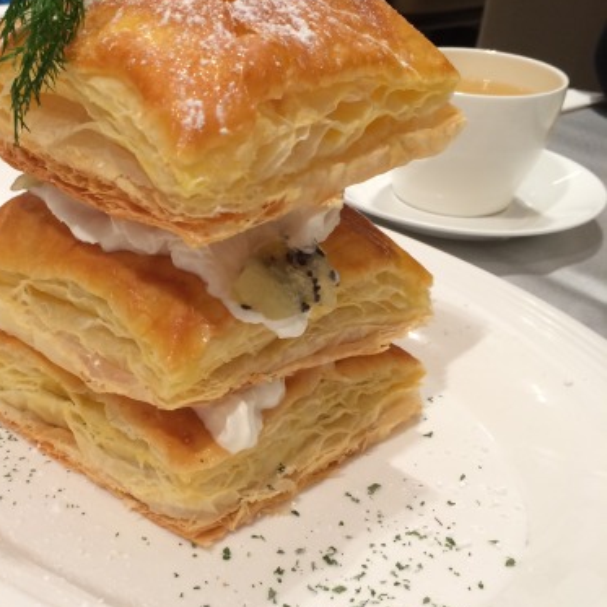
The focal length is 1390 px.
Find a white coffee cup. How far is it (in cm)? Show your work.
Pixel: (487, 135)
Endpoints: (436, 212), (537, 61)
Size in the image = √((537 − 436)² + (212 − 61)²) = 182 px
Actual size ≈ 6.1 cm
Depth = focal length × actual size / size in the image = 1390 × 6.1 / 182 = 46.6 cm
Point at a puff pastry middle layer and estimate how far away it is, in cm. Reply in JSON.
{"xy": [171, 308], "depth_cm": 32.7}
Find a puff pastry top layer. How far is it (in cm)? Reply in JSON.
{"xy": [223, 96], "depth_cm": 29.9}
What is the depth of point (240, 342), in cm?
33.0
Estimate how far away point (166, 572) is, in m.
0.329
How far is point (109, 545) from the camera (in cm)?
33.6
